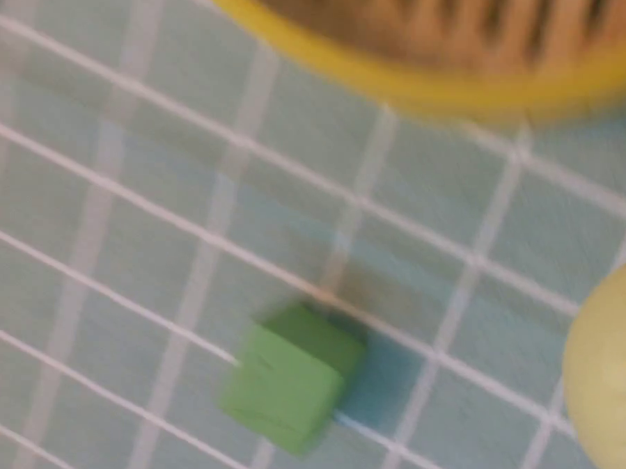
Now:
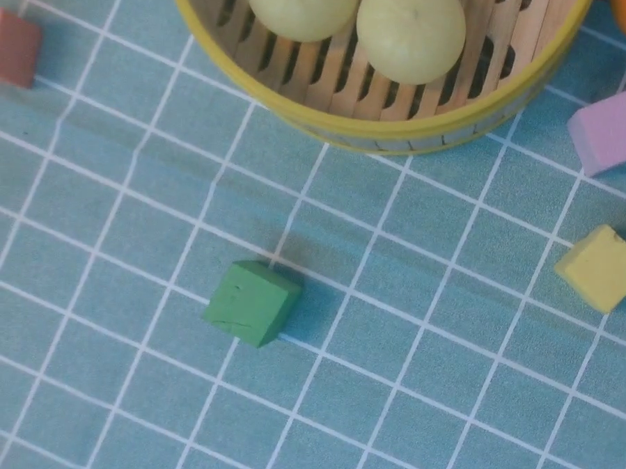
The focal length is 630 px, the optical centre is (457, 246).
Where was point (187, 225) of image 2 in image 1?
[193, 233]
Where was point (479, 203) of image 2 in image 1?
out of view
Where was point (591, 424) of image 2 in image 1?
out of view
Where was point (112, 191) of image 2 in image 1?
[88, 180]
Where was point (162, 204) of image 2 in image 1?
[157, 202]
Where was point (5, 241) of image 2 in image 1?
out of view
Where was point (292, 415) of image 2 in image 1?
out of view
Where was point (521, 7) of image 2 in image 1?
out of view
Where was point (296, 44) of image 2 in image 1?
out of view
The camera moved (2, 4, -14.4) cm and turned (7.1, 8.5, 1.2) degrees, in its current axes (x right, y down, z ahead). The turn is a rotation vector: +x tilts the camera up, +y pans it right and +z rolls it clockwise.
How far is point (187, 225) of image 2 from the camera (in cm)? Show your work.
In image 1: (193, 233)
Lens distortion: small
Without the rotation = (193, 233) rotated by (-7.1, -8.5, -1.2) degrees = (73, 321)
Shift in x = 73 - 187 = -114 px
Pixels from centre = 73 - 457 = -384 px
Depth = (focal length * move right - pixels from centre * move ahead) / shift = (630 * 2 - (-384) * (-14.4)) / (-114) = (1260 - 5529.6) / (-114) = -4269.6 / (-114) = 37.5 cm
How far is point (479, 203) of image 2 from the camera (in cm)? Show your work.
In image 1: out of view, so can't triangulate
Depth by eye ~ 37.5 cm
